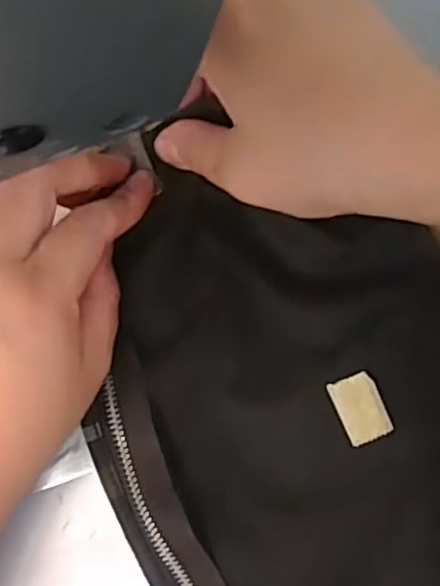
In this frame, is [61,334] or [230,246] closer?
[61,334]

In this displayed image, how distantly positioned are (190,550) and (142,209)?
0.454 ft

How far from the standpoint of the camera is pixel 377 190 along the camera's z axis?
0.743 feet

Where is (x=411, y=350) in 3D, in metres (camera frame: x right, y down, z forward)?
(0.077, 0.023, 0.266)

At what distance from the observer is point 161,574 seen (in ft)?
0.896

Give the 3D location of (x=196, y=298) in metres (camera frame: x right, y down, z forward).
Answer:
(-0.009, 0.003, 0.283)

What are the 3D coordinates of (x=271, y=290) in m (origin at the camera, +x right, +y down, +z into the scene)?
(0.021, 0.000, 0.277)

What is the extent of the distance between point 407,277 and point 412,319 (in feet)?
0.055

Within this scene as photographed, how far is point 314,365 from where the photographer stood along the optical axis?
0.887 feet

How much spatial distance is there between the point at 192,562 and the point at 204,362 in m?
0.083

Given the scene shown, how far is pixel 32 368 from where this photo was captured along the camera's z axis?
0.238 metres

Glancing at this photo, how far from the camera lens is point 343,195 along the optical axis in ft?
0.749

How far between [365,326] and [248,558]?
10.9cm

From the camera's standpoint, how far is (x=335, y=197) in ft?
0.751

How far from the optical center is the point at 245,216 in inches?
10.98

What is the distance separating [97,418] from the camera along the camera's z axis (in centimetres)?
28.1

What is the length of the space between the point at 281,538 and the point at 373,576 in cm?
4.2

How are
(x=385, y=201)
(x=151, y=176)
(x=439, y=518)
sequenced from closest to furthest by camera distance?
(x=385, y=201) → (x=439, y=518) → (x=151, y=176)

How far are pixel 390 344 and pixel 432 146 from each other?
80 millimetres

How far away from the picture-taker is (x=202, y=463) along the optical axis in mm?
276

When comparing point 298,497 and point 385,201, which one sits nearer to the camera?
point 385,201

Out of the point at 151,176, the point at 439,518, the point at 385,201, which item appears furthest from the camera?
the point at 151,176
